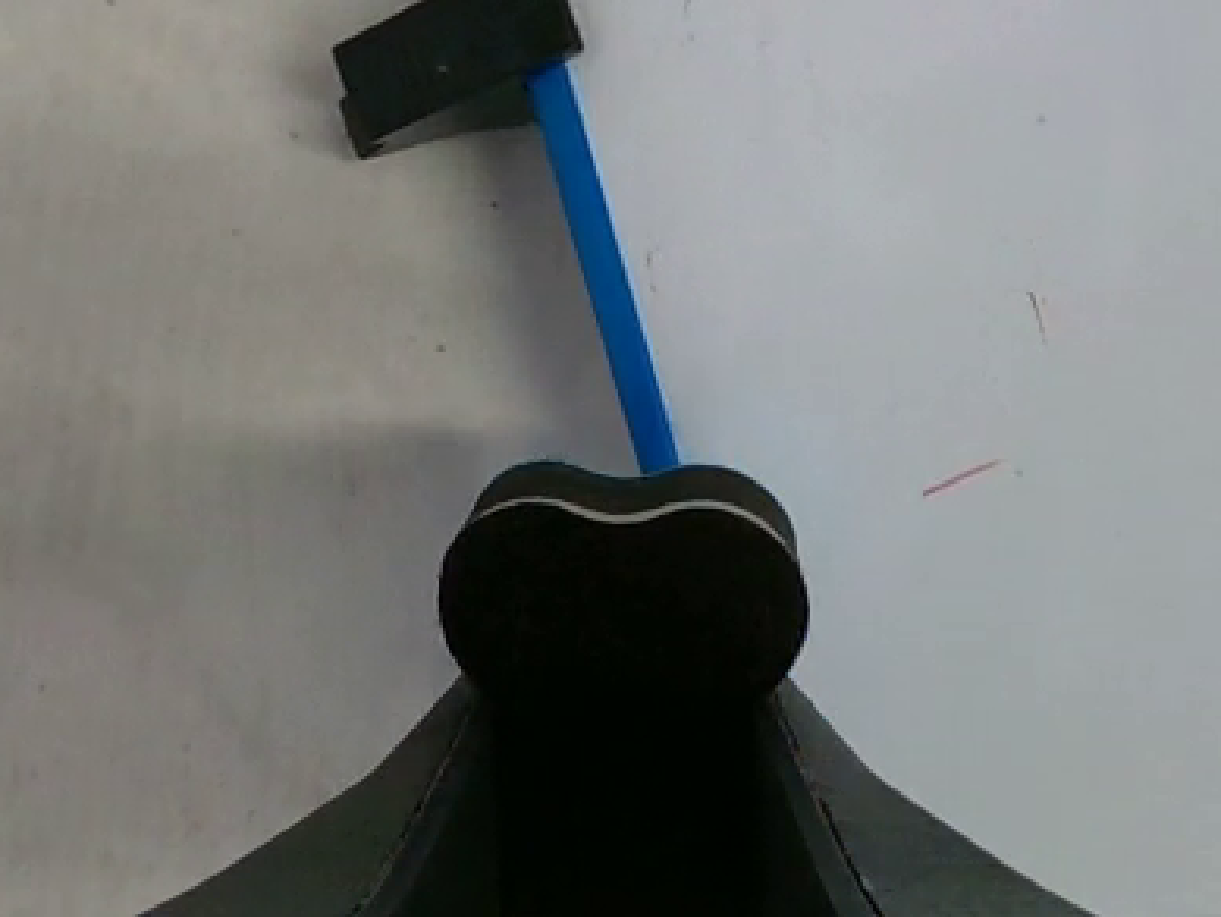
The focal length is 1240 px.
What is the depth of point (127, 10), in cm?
16.5
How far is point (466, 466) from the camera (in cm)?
18.5
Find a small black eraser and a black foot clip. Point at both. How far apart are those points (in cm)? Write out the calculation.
Small black eraser: pixel (626, 569), depth: about 12.5 cm
Black foot clip: pixel (456, 54), depth: about 15.3 cm
Gap in the image plane: about 6.8 cm
Depth gap = 15.3 - 12.5 = 2.8 cm
Distance = sqrt(gap in the image plane^2 + depth gap^2) = sqrt(6.8^2 + 2.8^2) = 7.4 cm
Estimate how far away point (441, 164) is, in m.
0.18
